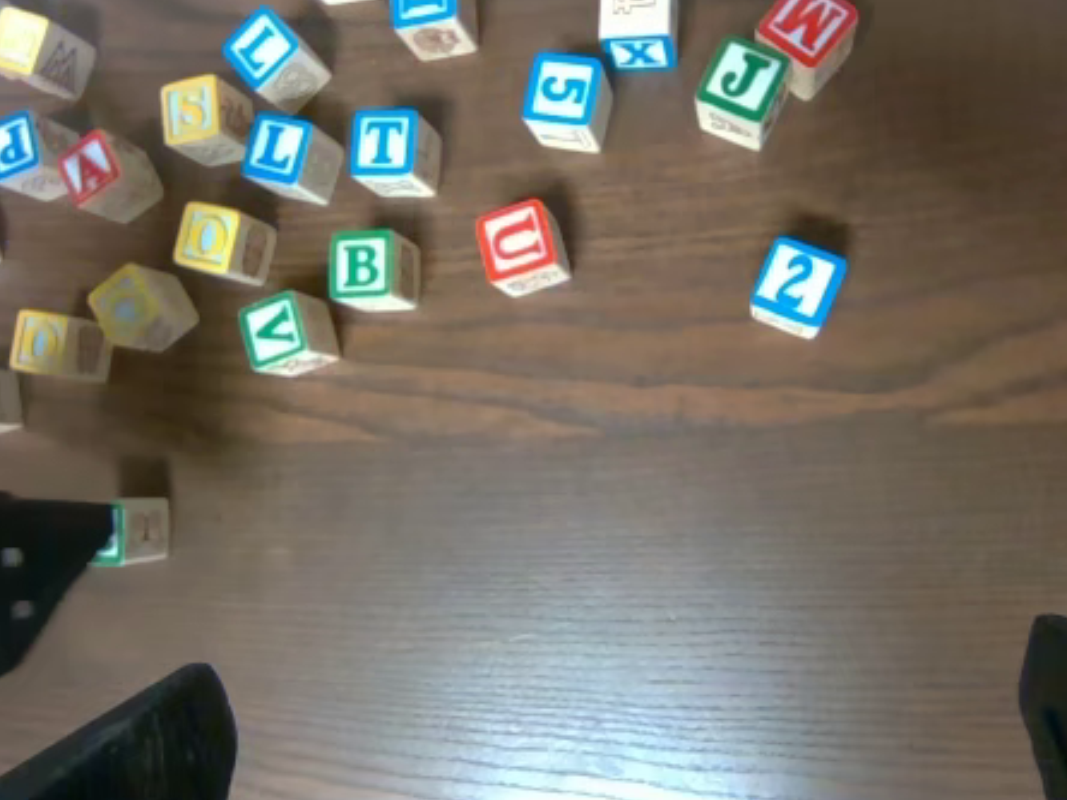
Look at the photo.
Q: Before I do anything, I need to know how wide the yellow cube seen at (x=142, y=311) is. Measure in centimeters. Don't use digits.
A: Four centimetres.
